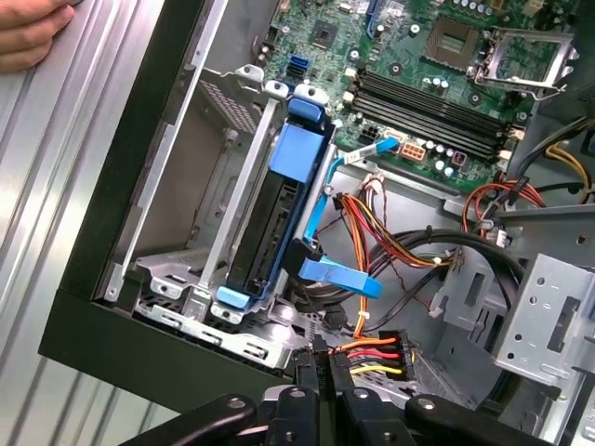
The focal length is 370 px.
<question>The disk @ (302, 153) or the spot at (96, 43): which one is farther away from the camera?
(A) the disk @ (302, 153) (B) the spot at (96, 43)</question>
<answer>(B)</answer>
<question>What is the distance between the camera and the spot at (52, 199)?
(A) 779 millimetres (B) 365 millimetres</question>
<answer>(B)</answer>
<question>Is the spot at (505, 414) or the spot at (487, 268) the nearer one?
(A) the spot at (487, 268) (B) the spot at (505, 414)</question>
<answer>(B)</answer>
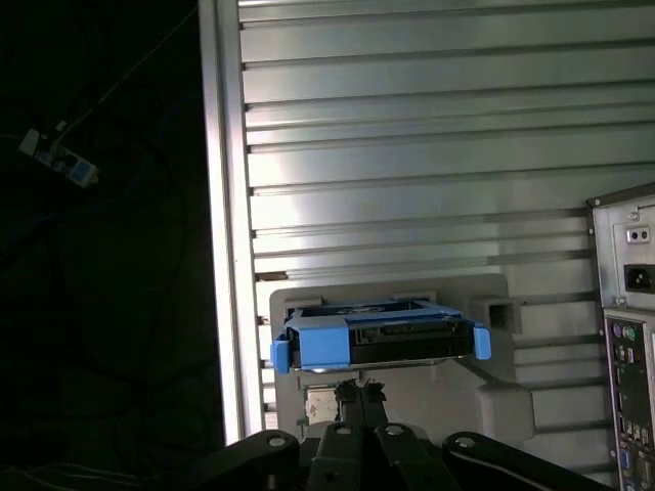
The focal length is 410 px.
<question>The computer case @ (626, 339) or the grey holder @ (505, 406): which one is farther away from the camera?
(A) the computer case (B) the grey holder</question>
<answer>(A)</answer>
<question>What is the distance between the camera and the ribbed metal desk @ (409, 153)?
(A) 381 millimetres (B) 118 millimetres (C) 258 millimetres (D) 175 millimetres</question>
<answer>(A)</answer>
<question>Is the spot at (332, 170) or the spot at (541, 467) the nearer one?
(A) the spot at (541, 467) (B) the spot at (332, 170)</question>
<answer>(A)</answer>
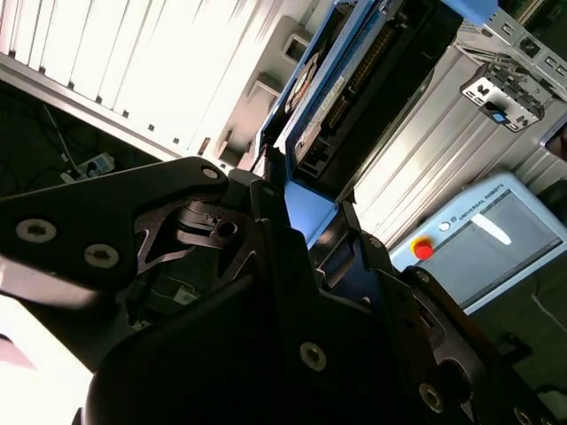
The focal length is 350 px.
<question>The disk @ (354, 80) or the spot at (161, 131): which one is farther away from the camera?
(A) the disk @ (354, 80) (B) the spot at (161, 131)</question>
<answer>(B)</answer>
<question>What is the distance between the camera and the spot at (390, 248)?
(A) 632 millimetres (B) 310 millimetres (C) 443 millimetres</question>
<answer>(A)</answer>
<question>Is the spot at (438, 18) or the spot at (219, 331) the nearer one?
(A) the spot at (219, 331) (B) the spot at (438, 18)</question>
<answer>(A)</answer>
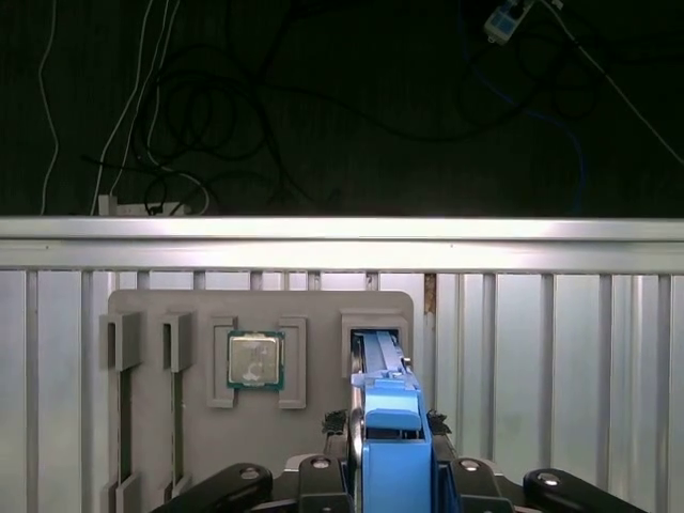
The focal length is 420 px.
<question>The spot at (269, 157) or the disk @ (378, 358): which one is farther away from the camera?
(A) the spot at (269, 157) (B) the disk @ (378, 358)</question>
<answer>(A)</answer>
<question>What is the distance between the camera and the grey holder tray @ (160, 311)?
(A) 1032 millimetres (B) 540 millimetres (C) 283 millimetres</question>
<answer>(C)</answer>
<question>Is the spot at (547, 114) or the spot at (531, 310) the nearer one?
(A) the spot at (531, 310) (B) the spot at (547, 114)</question>
<answer>(A)</answer>
